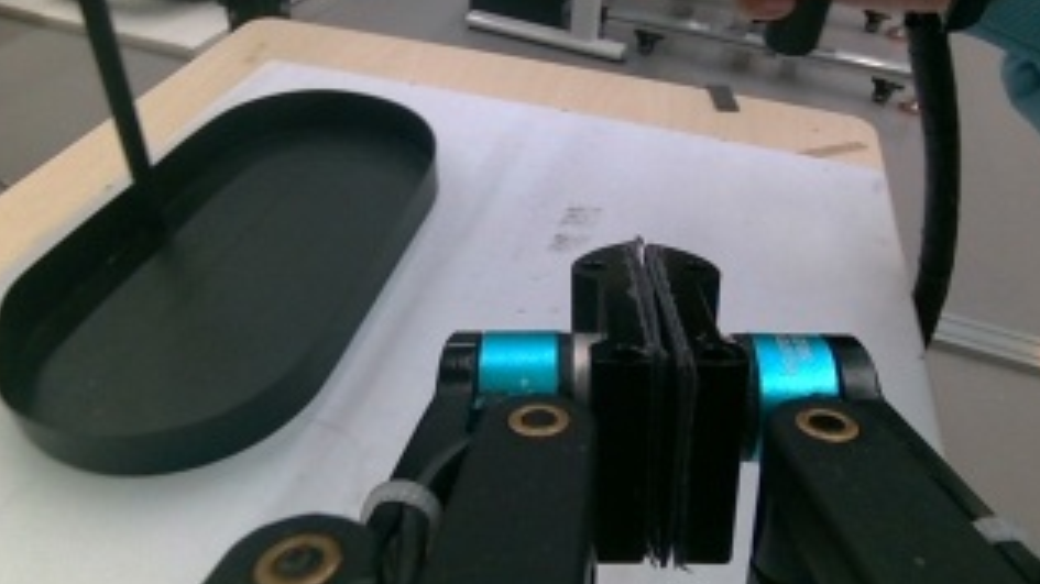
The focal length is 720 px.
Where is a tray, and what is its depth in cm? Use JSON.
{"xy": [176, 324], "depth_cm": 37.0}
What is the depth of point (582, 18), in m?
2.010
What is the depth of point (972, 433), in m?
1.177
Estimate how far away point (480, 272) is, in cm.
42.0
